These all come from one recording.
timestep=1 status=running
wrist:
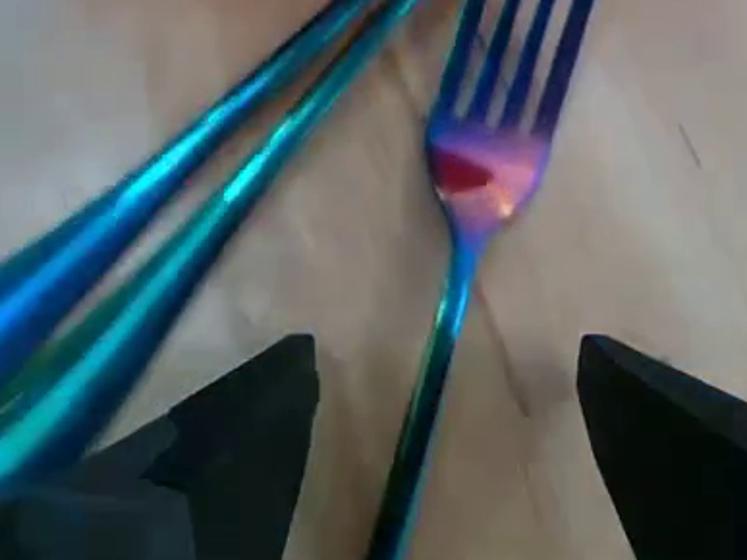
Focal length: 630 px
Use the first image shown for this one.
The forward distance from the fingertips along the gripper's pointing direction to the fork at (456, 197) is 0.4 inches.
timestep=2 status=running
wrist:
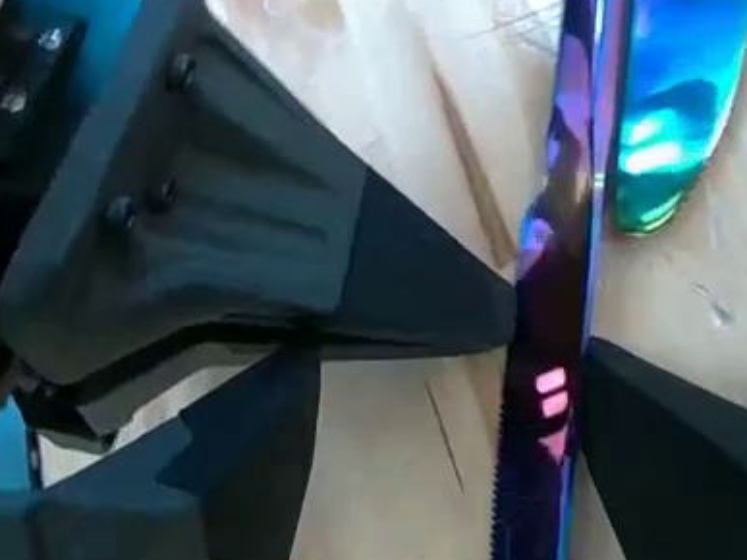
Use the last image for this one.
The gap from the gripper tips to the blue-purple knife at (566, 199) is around 1.3 inches.
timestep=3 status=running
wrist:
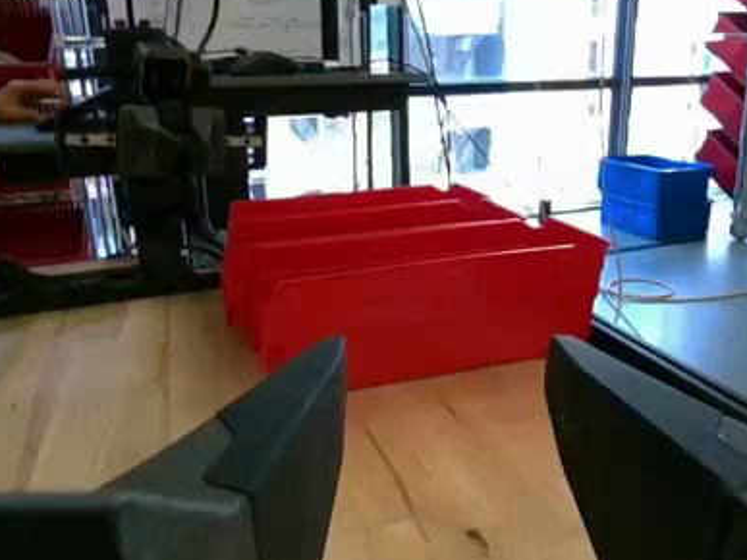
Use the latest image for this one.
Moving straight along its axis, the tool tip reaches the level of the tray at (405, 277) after 12.6 inches.
